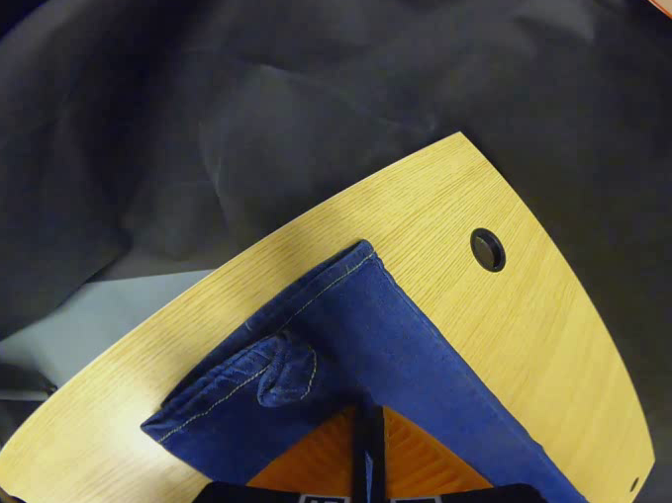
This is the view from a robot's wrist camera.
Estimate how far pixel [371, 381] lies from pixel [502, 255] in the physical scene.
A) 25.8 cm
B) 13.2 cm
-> A) 25.8 cm
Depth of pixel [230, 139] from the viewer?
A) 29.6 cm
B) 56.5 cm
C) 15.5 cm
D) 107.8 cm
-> B) 56.5 cm
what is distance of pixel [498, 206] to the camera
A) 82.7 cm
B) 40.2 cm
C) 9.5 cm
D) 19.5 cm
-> B) 40.2 cm
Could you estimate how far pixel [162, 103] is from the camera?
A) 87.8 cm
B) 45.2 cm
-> B) 45.2 cm
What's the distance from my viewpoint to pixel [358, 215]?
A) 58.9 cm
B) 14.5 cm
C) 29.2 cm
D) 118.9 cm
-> C) 29.2 cm
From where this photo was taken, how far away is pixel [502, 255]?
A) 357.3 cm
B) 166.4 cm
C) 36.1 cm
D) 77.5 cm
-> C) 36.1 cm
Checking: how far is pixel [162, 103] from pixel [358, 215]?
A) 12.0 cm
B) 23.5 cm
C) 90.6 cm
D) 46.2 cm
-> D) 46.2 cm
